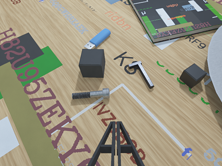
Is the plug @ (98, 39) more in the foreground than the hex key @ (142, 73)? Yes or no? No
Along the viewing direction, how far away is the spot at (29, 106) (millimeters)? I'd say 191 millimetres.
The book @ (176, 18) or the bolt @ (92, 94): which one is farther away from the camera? The book is farther.
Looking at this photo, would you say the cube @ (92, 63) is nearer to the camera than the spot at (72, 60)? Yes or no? Yes
